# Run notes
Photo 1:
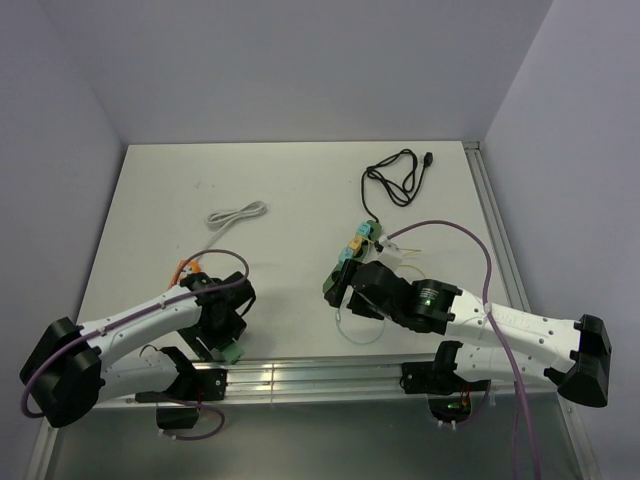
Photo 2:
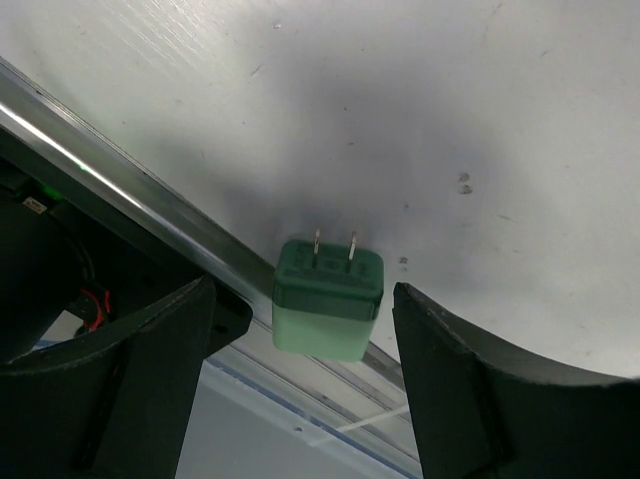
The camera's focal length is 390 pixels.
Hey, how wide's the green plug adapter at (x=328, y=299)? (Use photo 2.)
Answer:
1.6 inches
